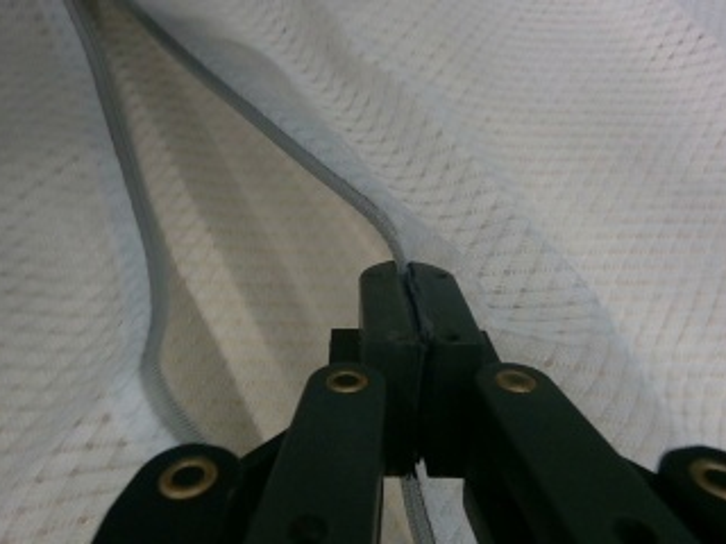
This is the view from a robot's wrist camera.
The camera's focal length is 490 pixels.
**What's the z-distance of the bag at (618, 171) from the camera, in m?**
about 0.189m

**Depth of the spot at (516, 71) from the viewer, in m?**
about 0.204m

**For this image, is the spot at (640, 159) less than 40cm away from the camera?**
yes

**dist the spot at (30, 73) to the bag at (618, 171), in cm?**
about 22.7cm

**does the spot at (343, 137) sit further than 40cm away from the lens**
no

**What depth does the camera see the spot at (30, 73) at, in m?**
about 0.184m

